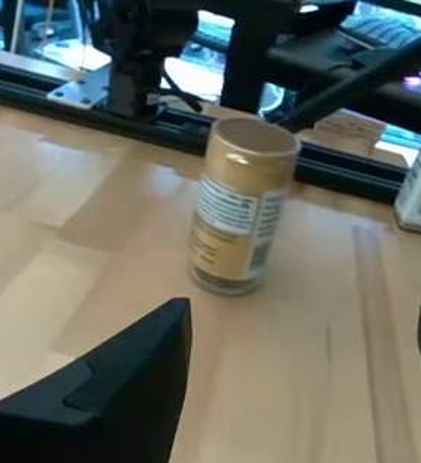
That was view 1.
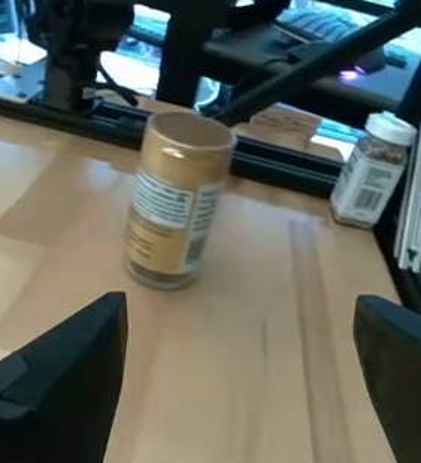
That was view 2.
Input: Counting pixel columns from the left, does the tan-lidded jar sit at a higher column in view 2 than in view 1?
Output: no
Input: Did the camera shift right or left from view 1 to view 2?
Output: right
